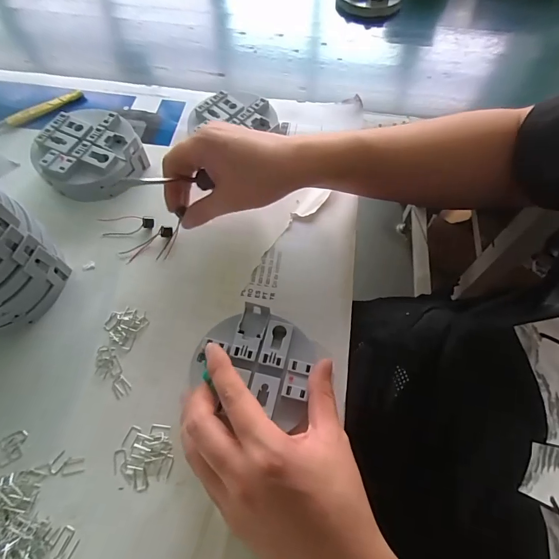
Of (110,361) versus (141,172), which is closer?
(110,361)

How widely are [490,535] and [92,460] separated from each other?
1.007 ft

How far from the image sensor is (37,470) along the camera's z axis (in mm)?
278

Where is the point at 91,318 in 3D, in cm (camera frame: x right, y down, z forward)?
(-16.9, 3.5, 33.7)

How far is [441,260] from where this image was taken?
41.32 inches

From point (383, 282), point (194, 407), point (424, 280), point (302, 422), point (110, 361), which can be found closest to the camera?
point (194, 407)

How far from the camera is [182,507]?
0.270 metres

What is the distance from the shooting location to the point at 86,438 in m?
0.290

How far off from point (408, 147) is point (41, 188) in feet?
1.209

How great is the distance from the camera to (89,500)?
27.1 centimetres

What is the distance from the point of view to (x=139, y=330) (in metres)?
0.332

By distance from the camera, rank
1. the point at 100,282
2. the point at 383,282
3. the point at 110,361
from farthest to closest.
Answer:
the point at 383,282, the point at 100,282, the point at 110,361

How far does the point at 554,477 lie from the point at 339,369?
155 mm

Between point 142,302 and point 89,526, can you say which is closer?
point 89,526

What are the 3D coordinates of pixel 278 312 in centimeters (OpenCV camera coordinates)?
(-0.1, 3.0, 34.2)

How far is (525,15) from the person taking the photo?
0.697m

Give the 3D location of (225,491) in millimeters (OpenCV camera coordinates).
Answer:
(-33, 129, 227)

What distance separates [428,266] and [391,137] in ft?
2.581

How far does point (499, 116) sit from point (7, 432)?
19.53 inches

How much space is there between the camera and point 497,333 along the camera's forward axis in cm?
37.1

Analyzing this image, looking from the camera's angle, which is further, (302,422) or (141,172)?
(141,172)

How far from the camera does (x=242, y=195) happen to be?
0.323 meters

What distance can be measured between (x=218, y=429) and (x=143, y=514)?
0.097m
